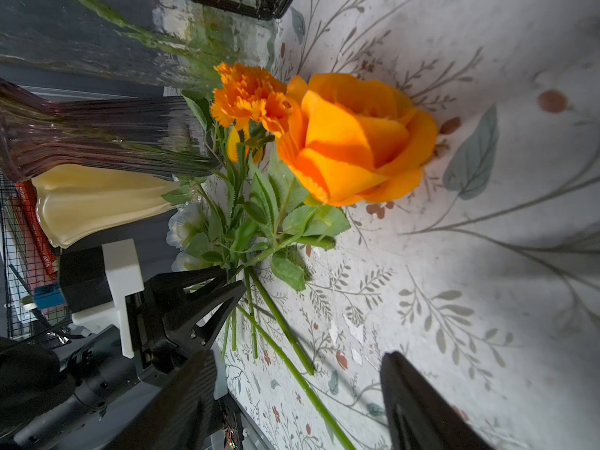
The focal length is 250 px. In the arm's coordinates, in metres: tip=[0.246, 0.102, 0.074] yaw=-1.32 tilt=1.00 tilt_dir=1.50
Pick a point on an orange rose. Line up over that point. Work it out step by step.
Orange rose: pixel (357, 146)
Where the gripper would land: (412, 308)
Offset right in the picture: about -0.001 m
Offset up in the picture: about 0.074 m
Picture right, in the arm's axes = (cos(yaw), sin(yaw)) = (cos(-1.32), sin(-1.32)) = (0.248, -0.969)
Picture up, in the arm's axes = (-sin(yaw), cos(yaw)) = (0.969, 0.248)
Move = offset right * picture right + offset up * picture up = -0.001 * (0.248, -0.969) + 0.074 * (0.969, 0.248) = (0.071, 0.019) m
Target = tip + move = (0.246, 0.102) + (0.071, 0.019) = (0.317, 0.121) m
Length of the move = sqrt(0.071^2 + 0.019^2) = 0.073 m
Lined up already (within 0.02 m)? 0.073 >= 0.02, so no
